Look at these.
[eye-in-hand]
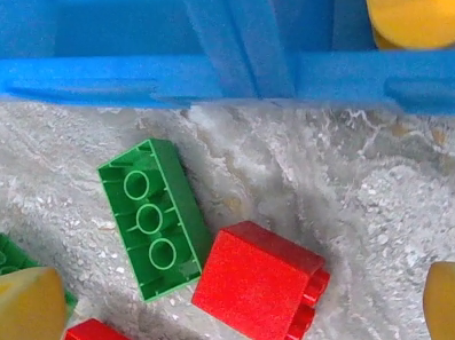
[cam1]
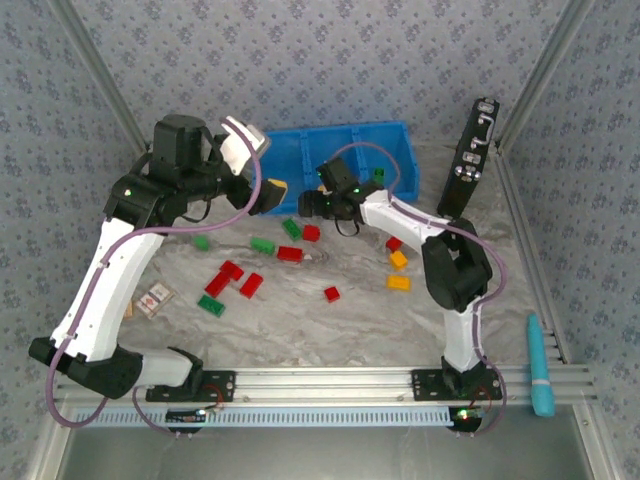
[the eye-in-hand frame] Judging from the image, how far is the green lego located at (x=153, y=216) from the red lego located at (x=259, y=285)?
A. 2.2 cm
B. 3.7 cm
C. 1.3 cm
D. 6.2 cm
D
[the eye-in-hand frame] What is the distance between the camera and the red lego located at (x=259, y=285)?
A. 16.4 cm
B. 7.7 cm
A
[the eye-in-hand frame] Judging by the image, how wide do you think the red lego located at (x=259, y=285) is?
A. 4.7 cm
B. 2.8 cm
A
